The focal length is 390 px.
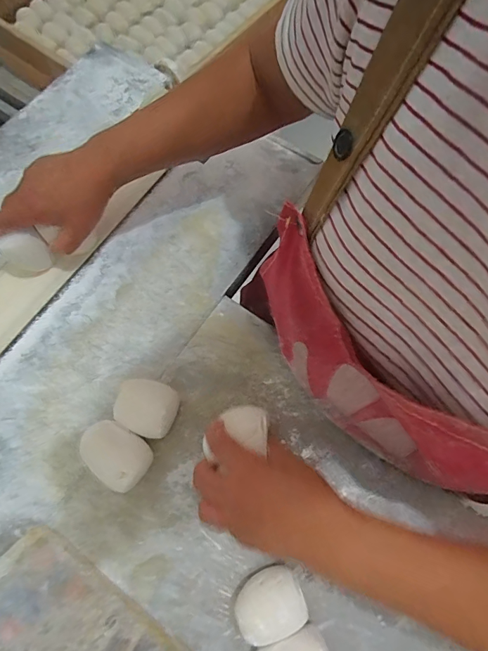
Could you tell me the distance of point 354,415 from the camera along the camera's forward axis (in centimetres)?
36.0

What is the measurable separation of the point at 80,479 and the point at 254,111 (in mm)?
415

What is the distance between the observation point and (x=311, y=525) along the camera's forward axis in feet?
0.95

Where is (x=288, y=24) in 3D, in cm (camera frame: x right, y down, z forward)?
(3.4, -22.8, 29.7)

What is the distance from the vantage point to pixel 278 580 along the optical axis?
343 mm

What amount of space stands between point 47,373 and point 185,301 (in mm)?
172

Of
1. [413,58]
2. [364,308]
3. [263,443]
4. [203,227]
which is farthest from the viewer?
[203,227]

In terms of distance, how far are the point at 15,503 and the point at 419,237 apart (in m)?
0.43

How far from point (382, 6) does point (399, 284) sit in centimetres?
16.0

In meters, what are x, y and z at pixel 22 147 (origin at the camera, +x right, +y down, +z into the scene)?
(-0.300, -0.240, 0.532)

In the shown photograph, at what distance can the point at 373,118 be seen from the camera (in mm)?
242

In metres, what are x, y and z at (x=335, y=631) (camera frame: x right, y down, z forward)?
(0.086, 0.288, 0.370)

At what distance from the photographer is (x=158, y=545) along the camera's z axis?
38.4 centimetres

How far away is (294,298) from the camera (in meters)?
0.37

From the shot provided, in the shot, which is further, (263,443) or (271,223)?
(271,223)

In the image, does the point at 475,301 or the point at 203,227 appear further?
the point at 203,227

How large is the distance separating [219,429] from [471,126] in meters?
0.29

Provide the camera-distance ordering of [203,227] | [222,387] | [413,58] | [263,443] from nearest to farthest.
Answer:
[413,58] → [263,443] → [222,387] → [203,227]

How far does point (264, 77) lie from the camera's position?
1.258 ft

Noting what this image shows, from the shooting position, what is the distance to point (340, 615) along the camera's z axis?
14.78 inches

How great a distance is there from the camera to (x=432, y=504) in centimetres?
40.7

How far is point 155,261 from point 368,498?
360 mm

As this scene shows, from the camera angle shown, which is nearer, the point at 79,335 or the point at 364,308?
the point at 364,308
